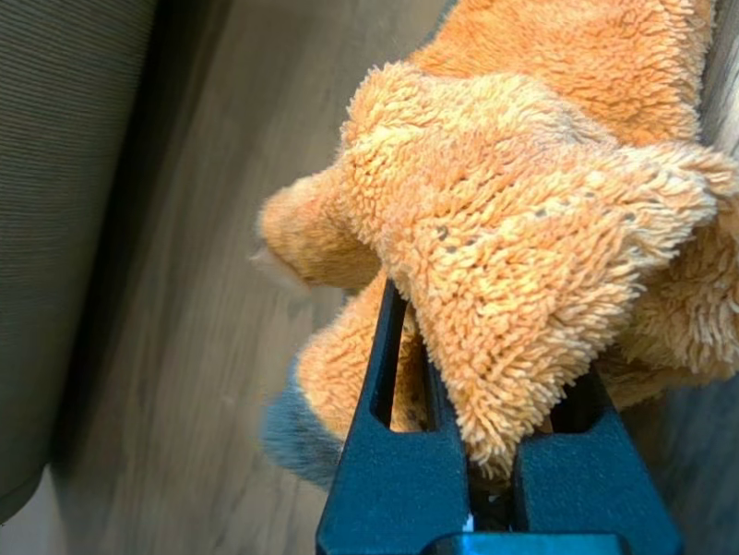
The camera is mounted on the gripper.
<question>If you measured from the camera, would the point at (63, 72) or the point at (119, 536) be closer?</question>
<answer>point at (63, 72)</answer>
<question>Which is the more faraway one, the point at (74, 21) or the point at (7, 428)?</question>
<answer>point at (7, 428)</answer>
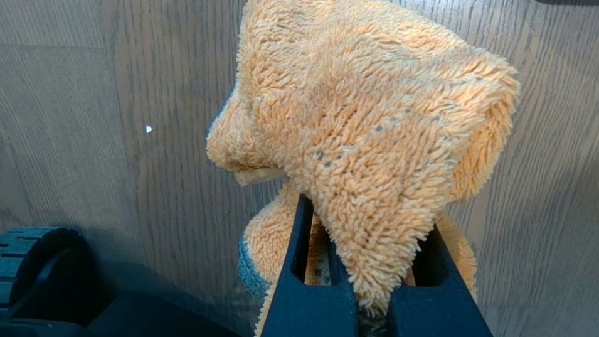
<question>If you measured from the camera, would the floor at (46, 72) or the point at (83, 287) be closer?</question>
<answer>floor at (46, 72)</answer>
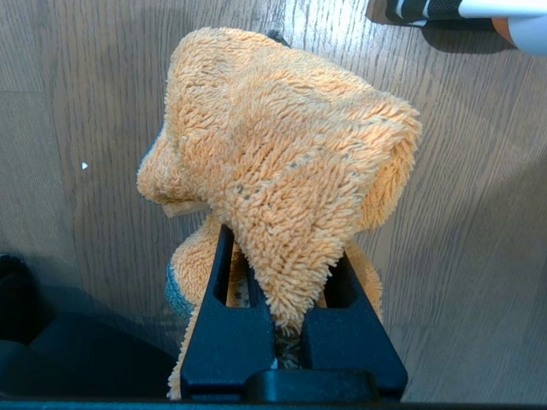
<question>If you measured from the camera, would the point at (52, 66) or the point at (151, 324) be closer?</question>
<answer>point at (52, 66)</answer>
